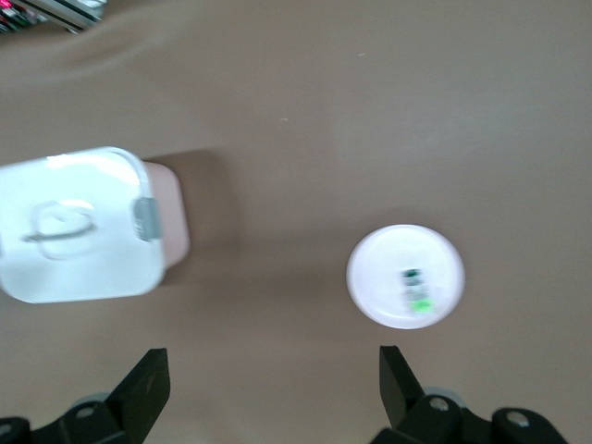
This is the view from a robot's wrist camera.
Which sits closer to the camera, the surface at <332, 378> or the box @ <79, 227>, in this frame?
The box @ <79, 227>
I'd like the distance from the camera to the pink plate @ <404, 277>. Use mm.
616 mm
Tell me the distance from the viewpoint to the surface at <492, 226>. Use mm.
586 mm
Find the distance between the surface at <424, 318> and the camera. Use mm.
617 mm
How far away does the surface at <534, 86> sit from the point where this was shot, in mm?
546 mm
Depth reading at the surface at <442, 370>, in mm?
636 mm
Not the pixel distance, the real one: how far is the pink plate @ <404, 277> from the box @ <79, 227>, in mm?
546 mm
Calculate the distance from the surface at <424, 318> to the surface at <555, 423>. Use mm.
284 mm
